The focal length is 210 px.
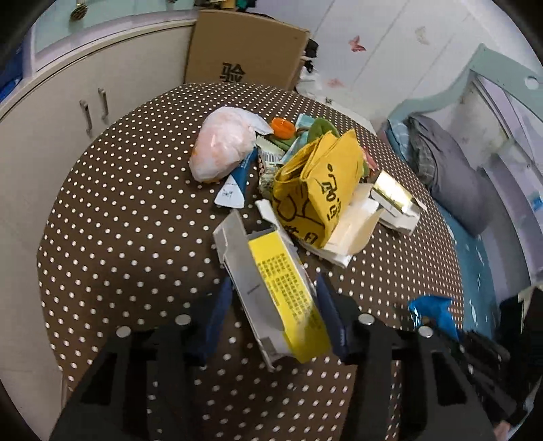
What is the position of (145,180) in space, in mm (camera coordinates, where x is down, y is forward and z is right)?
(-41, 156, -111)

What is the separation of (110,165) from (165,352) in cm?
18.4

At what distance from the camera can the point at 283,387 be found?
109 mm

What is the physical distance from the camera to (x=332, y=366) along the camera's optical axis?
0.412ft

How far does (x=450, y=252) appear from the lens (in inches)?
10.20

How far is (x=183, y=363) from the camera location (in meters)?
0.051

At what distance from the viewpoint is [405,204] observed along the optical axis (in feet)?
0.658

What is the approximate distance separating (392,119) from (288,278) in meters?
1.684

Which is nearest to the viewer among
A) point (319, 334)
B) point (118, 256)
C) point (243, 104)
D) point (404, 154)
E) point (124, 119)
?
point (319, 334)

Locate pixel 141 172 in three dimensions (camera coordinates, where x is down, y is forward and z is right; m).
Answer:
(-0.049, 0.157, -0.117)

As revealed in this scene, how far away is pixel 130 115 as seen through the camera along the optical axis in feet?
0.626

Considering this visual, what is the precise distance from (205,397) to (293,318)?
0.259ft

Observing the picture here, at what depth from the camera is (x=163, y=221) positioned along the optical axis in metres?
0.143

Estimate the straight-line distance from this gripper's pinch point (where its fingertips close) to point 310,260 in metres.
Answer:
0.049

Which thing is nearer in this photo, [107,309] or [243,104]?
[107,309]

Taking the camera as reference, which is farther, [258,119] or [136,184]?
[258,119]

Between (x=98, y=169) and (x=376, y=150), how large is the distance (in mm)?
409

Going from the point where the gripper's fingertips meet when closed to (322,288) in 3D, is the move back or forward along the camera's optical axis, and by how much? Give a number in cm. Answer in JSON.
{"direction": "back", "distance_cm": 2.8}

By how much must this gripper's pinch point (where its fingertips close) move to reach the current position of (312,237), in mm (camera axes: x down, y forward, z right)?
(-27, 17, 29)

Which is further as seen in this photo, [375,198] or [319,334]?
[375,198]

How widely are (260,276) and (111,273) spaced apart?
10.5cm

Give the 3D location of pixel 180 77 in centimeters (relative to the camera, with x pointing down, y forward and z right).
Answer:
(-65.8, 68.0, -40.4)

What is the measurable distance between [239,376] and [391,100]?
1723mm

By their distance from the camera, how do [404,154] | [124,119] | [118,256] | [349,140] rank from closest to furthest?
[118,256] < [349,140] < [124,119] < [404,154]

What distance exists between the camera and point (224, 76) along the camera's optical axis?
684 millimetres

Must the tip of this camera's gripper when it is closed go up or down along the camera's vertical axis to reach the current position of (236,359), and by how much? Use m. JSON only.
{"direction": "down", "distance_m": 0.050}

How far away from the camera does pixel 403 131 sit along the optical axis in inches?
45.90
